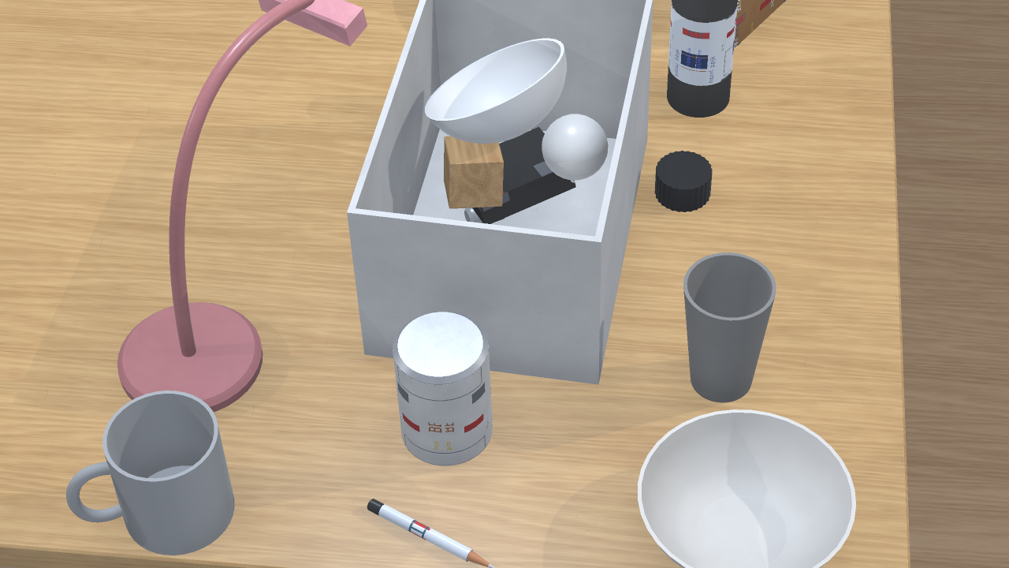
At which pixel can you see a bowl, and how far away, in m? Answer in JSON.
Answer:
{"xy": [746, 493], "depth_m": 1.475}

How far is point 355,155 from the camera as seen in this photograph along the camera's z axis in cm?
175.5

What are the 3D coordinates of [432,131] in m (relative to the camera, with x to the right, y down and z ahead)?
(-0.067, -0.141, 1.737)

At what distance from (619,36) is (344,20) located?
0.28 m

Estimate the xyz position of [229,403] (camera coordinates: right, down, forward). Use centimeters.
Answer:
(-22.6, 9.8, 154.7)

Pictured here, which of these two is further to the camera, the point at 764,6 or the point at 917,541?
the point at 917,541

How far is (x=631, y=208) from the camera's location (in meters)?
1.68

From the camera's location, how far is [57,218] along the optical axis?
170.8 centimetres

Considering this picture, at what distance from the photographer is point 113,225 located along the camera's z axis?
170.0cm

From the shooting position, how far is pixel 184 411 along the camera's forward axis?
1.46 metres

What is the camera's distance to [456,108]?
1.63 metres

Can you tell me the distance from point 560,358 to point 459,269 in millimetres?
123

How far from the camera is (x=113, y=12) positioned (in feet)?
6.26

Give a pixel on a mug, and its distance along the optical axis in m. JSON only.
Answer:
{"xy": [160, 451], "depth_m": 1.489}

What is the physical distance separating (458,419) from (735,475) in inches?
8.78

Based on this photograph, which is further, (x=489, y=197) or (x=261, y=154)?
(x=261, y=154)

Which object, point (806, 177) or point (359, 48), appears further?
point (359, 48)

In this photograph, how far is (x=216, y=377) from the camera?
155.1 cm

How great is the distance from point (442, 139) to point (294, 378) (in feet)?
1.02
